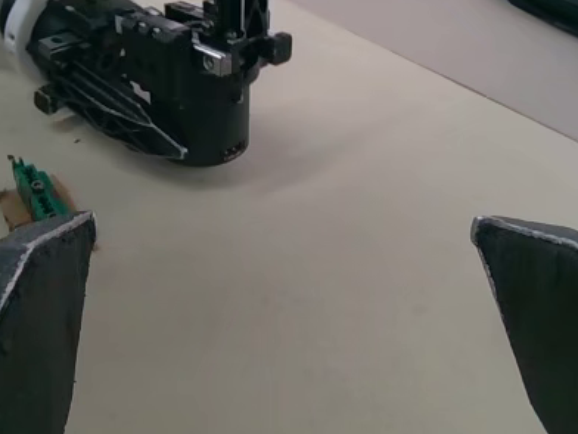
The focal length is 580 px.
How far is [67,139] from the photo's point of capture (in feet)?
0.94

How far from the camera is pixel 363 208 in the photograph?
290mm

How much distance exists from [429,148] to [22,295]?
0.30 m

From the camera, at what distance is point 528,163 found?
1.167ft

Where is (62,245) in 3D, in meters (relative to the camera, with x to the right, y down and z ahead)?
(-0.034, 0.004, 0.087)

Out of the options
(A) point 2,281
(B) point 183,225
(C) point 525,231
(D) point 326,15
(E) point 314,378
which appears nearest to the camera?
(A) point 2,281

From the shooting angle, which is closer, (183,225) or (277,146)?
(183,225)

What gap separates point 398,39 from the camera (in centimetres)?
47.5

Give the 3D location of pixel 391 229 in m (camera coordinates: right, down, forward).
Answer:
(0.048, 0.006, 0.281)

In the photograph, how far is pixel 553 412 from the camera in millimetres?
86

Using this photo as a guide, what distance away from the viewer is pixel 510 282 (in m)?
0.10

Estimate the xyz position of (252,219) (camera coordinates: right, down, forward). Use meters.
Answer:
(-0.017, 0.001, 0.267)

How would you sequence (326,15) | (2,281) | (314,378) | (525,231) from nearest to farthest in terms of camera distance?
(2,281)
(525,231)
(314,378)
(326,15)

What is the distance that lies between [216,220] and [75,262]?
167 mm

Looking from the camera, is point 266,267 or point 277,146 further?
point 277,146

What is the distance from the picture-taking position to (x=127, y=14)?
0.27 m

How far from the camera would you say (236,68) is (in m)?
0.24

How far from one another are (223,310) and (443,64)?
31.1cm

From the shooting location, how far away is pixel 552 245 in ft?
0.28

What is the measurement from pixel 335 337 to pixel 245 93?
0.12 m

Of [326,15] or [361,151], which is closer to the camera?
[361,151]

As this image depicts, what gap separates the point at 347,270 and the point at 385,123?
0.14 meters

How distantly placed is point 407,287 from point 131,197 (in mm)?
128
